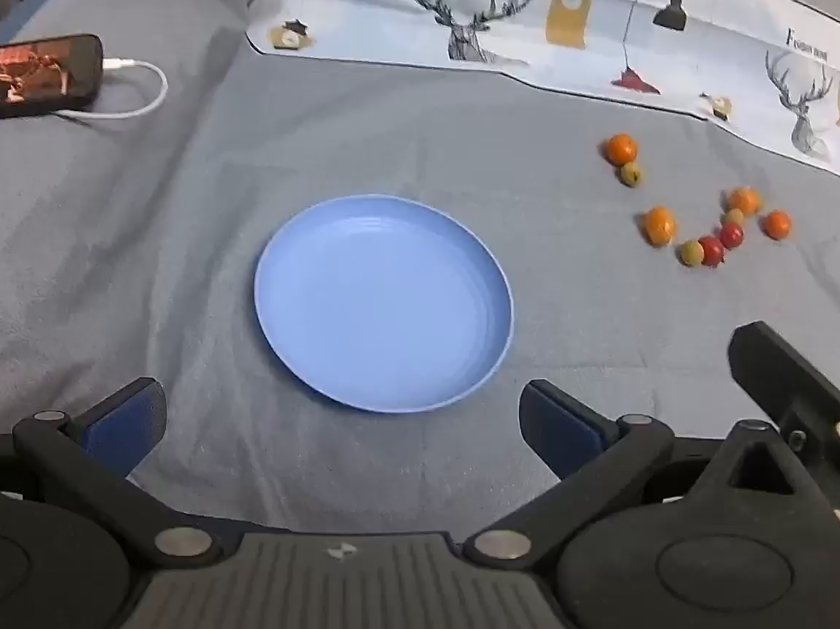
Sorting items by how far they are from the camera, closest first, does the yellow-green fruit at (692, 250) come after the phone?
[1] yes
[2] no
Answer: 1
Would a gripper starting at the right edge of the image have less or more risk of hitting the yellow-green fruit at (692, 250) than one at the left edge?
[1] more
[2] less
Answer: 1
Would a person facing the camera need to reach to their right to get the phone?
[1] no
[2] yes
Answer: 2
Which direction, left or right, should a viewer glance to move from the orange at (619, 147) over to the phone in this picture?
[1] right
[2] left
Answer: 2
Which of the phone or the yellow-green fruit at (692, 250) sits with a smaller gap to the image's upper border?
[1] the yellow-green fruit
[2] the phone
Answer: 2
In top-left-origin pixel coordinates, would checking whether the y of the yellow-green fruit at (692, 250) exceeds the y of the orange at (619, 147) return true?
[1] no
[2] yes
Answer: 2
